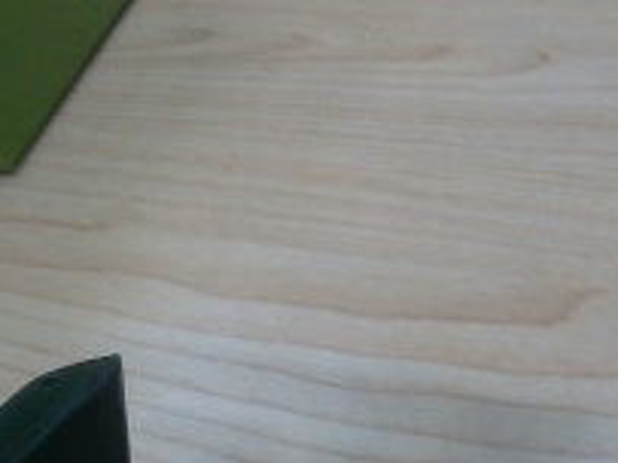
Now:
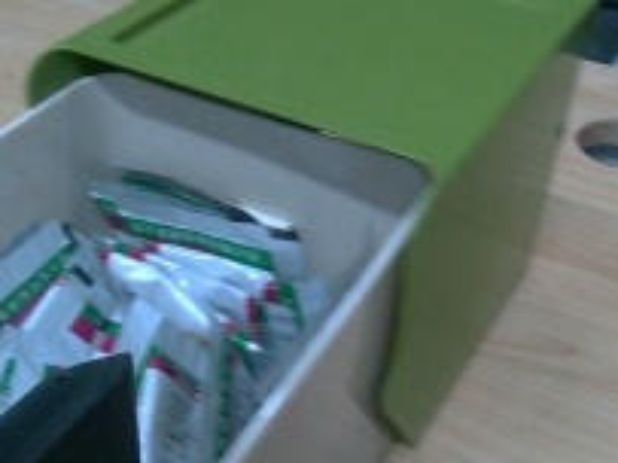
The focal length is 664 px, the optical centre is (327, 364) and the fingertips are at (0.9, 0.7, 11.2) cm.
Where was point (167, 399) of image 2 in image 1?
out of view
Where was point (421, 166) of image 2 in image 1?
out of view
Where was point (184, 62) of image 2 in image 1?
out of view
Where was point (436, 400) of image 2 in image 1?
[39, 121]
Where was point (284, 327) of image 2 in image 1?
out of view
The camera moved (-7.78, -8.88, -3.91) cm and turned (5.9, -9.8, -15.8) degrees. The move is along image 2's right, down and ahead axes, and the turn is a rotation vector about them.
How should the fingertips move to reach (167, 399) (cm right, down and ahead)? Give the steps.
Match in image 1: out of view, so can't triangulate
Depth by eye ≈ 18.9 cm
Right of the camera = (x − centre x) × depth / focal length = (167 − 327) × 18.9 / 664 = -4.6 cm
Down from the camera = (y − centre y) × depth / focal length = (399 − 364) × 18.9 / 664 = 1.0 cm
From the fingertips = (right, down, depth) − fingertips = (-4.6, 1.0, 18.9) − (0.9, 0.7, 11.2) = (-5.5, 0.3, 7.7) cm
Would the fingertips close on that exact spot? no
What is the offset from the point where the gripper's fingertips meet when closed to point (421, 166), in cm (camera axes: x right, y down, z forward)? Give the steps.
Match in image 1: out of view, so can't triangulate
Depth by eye ≈ 16.3 cm
Right of the camera = (x − centre x) × depth / focal length = (421 − 327) × 16.3 / 664 = 2.3 cm
Down from the camera = (y − centre y) × depth / focal length = (166 − 364) × 16.3 / 664 = -4.9 cm
From the fingertips = (right, down, depth) − fingertips = (2.3, -4.9, 16.3) − (0.9, 0.7, 11.2) = (1.4, -5.6, 5.1) cm
Would the fingertips close on that exact spot? no
